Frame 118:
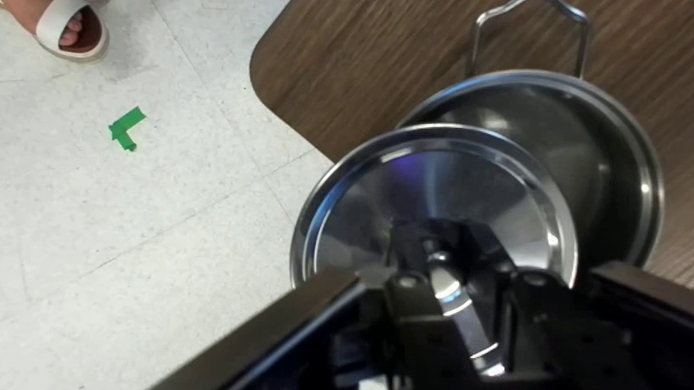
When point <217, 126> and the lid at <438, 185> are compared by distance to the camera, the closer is the lid at <438, 185>.
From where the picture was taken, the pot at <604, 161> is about 18.5 centimeters away.
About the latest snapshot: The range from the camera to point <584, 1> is 17.6 centimeters.
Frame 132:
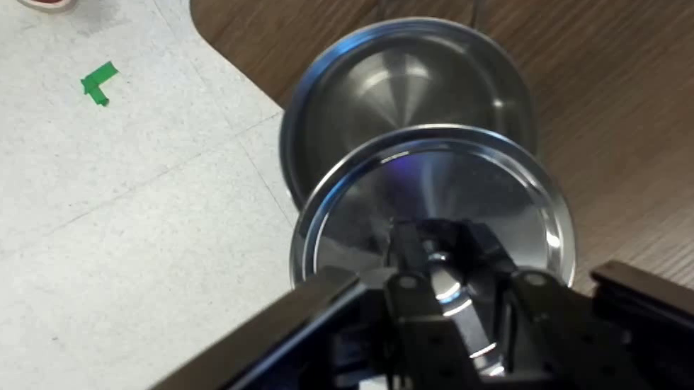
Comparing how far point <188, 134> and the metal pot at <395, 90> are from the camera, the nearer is the metal pot at <395, 90>.
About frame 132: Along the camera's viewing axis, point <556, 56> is 20.8 centimeters out.
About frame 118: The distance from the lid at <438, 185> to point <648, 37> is 8.9 centimeters.
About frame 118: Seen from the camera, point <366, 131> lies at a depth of 19.8 centimeters.
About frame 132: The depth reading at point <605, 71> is 20.9 centimeters.
